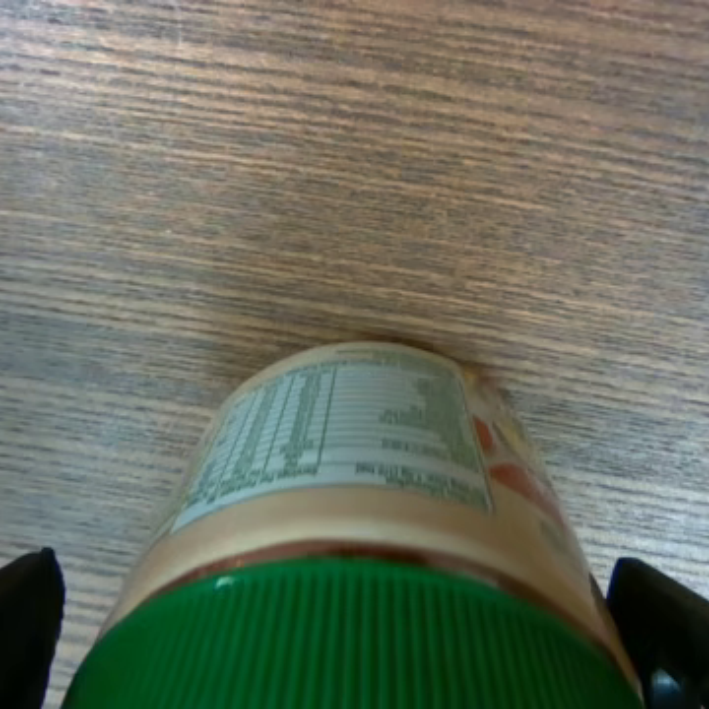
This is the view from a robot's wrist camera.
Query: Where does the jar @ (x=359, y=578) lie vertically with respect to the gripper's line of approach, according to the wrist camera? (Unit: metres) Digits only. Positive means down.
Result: -0.027
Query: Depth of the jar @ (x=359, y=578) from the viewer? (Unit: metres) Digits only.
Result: 0.060
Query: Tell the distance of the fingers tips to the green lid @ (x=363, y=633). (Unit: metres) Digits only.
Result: 0.040
